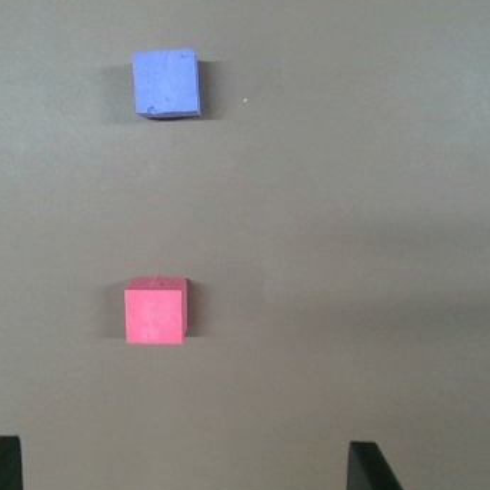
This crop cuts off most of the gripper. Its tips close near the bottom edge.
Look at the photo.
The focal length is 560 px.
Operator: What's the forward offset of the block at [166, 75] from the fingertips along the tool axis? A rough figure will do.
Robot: Roughly 39 cm ahead of the tips.
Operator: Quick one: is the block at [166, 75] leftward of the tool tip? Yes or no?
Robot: Yes
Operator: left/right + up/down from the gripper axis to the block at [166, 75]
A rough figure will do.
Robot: The gripper should go 4 cm to the left and 21 cm up.
